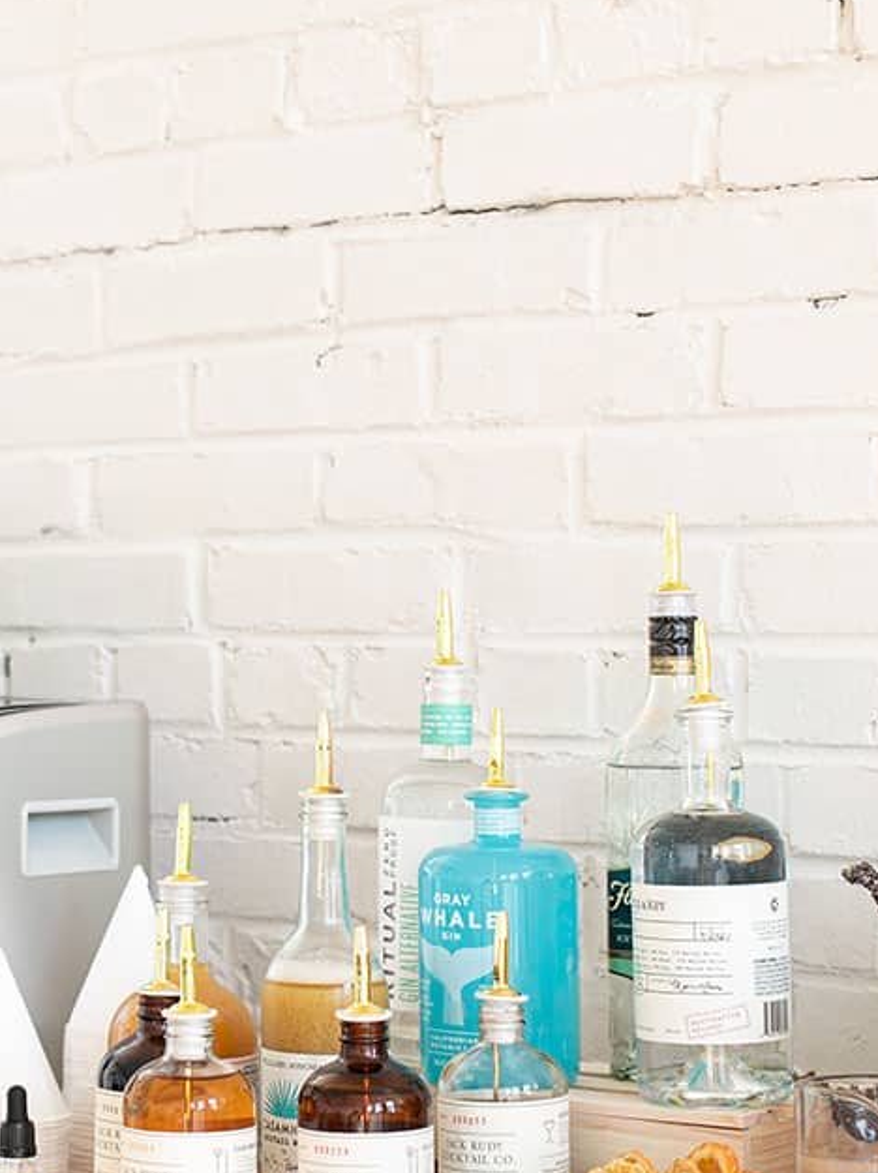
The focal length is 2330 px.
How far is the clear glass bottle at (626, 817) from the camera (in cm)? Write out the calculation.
Opposite edges: (669, 518), (619, 1080)
True size ≈ 33.3 cm
Apparent size = √((669 − 619)² + (1080 − 518)²) = 564 px
Distance from the camera = focal length × true size / apparent size = 2330 × 33.3 / 564 = 137.6 cm
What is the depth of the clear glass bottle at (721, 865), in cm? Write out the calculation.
Opposite edges: (703, 624), (715, 1105)
True size ≈ 24.9 cm
Apparent size = √((715 − 703)² + (1105 − 624)²) = 481 px
Distance from the camera = focal length × true size / apparent size = 2330 × 24.9 / 481 = 120.6 cm
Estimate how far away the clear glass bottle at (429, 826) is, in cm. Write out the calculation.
Opposite edges: (447, 591), (414, 1064)
True size ≈ 28.1 cm
Apparent size = √((447 − 414)² + (1064 − 591)²) = 474 px
Distance from the camera = focal length × true size / apparent size = 2330 × 28.1 / 474 = 138.1 cm
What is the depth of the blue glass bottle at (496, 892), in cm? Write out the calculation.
Opposite edges: (498, 715), (432, 1084)
True size ≈ 21.0 cm
Apparent size = √((498 − 432)² + (1084 − 715)²) = 375 px
Distance from the camera = focal length × true size / apparent size = 2330 × 21.0 / 375 = 130.5 cm
